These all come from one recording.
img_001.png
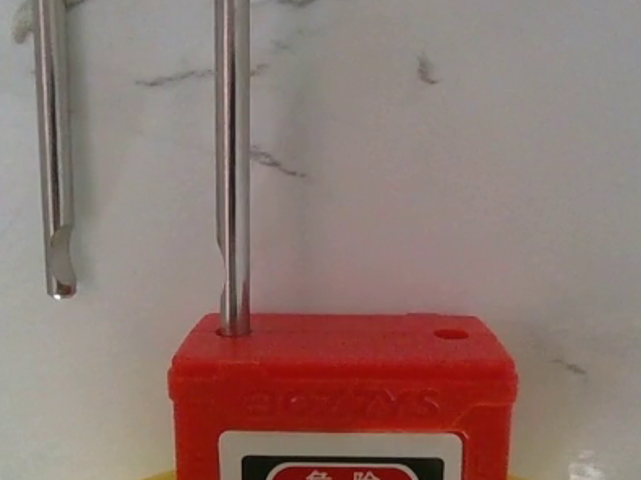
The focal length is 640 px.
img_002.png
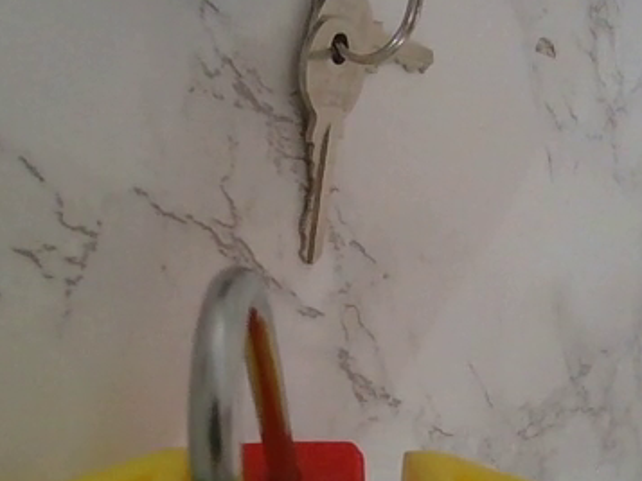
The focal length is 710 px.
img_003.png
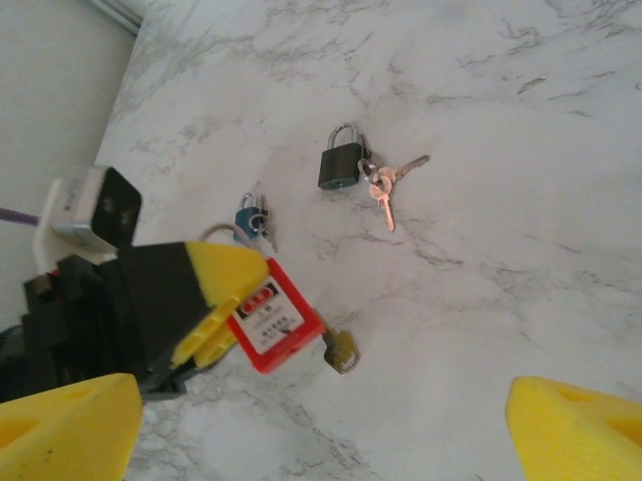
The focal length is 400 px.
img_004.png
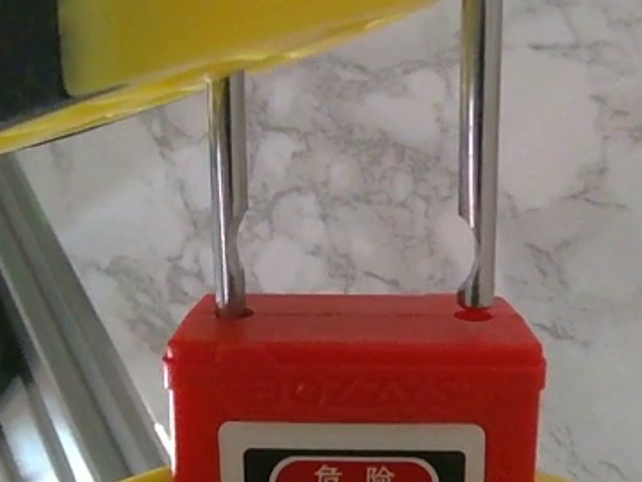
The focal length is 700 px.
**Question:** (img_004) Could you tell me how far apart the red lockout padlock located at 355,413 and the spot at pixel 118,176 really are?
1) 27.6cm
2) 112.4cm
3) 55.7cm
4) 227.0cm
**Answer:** 1

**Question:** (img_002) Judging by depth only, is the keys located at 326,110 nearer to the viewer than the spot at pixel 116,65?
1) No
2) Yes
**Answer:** 1

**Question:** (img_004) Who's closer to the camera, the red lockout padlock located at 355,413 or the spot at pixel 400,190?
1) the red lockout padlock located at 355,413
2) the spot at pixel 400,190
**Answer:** 1

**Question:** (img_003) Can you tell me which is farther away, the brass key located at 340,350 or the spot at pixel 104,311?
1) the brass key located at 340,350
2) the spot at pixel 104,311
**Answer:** 1

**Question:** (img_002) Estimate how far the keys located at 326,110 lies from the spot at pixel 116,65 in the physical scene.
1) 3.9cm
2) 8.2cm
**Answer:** 1

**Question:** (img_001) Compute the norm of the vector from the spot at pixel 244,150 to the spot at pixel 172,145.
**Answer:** 1.0cm

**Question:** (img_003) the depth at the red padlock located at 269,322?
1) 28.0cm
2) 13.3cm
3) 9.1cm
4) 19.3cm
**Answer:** 4

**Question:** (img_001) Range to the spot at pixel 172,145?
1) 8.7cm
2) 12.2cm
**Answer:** 1

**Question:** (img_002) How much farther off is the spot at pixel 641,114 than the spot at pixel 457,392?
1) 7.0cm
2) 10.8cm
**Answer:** 2

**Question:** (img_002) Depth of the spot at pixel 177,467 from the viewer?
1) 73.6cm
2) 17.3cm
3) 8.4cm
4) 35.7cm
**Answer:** 3

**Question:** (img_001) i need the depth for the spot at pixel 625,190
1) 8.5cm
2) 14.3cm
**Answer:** 1

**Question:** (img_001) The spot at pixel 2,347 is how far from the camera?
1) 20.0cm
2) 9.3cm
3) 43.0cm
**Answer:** 2

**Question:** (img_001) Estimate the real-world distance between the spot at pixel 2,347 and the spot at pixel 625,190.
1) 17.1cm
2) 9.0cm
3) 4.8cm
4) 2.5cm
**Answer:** 2

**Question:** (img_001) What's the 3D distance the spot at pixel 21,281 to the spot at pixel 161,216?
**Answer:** 2.3cm

